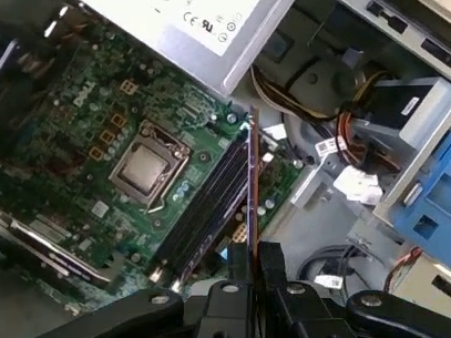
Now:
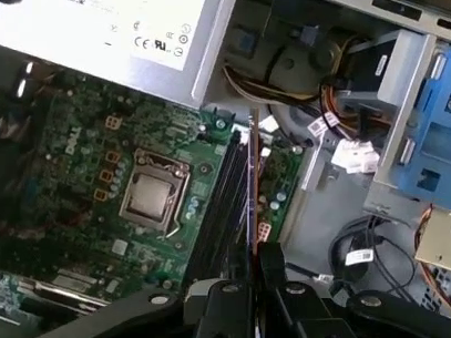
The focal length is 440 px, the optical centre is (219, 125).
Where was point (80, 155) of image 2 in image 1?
[87, 110]
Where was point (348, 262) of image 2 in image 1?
[316, 284]
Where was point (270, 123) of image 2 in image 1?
[279, 131]
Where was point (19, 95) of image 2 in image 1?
[46, 35]
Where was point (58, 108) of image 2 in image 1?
[78, 58]
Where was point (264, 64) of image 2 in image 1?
[289, 73]
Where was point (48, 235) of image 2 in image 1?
[33, 178]
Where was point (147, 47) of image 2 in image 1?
[194, 24]
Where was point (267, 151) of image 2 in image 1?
[270, 157]
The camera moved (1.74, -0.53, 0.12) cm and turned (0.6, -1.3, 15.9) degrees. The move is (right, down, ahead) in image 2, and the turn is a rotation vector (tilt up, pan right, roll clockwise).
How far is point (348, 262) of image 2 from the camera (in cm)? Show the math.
In image 1: (316, 284)
Lens distortion: small
Without the rotation = (316, 284) rotated by (-0.6, 1.3, -15.9) degrees = (368, 256)
Disparity in x = 368 - 348 = 20 px
Pixels from centre = 368 - 219 = 149 px
Depth = (focal length * move right - pixels from centre * move ahead) / disparity = (440 * 1.74 - 149 * 0.12) / 20 = (765.6 - 17.88) / 20 = 747.72 / 20 = 37.4 cm
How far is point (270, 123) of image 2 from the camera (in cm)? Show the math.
In image 1: (279, 131)
Lens distortion: small
Without the rotation = (279, 131) rotated by (-0.6, 1.3, -15.9) degrees = (289, 117)
Disparity in x = 289 - 270 = 19 px
Pixels from centre = 289 - 219 = 70 px
Depth = (focal length * move right - pixels from centre * move ahead) / disparity = (440 * 1.74 - 70 * 0.12) / 19 = (765.6 - 8.4) / 19 = 757.2 / 19 = 39.9 cm
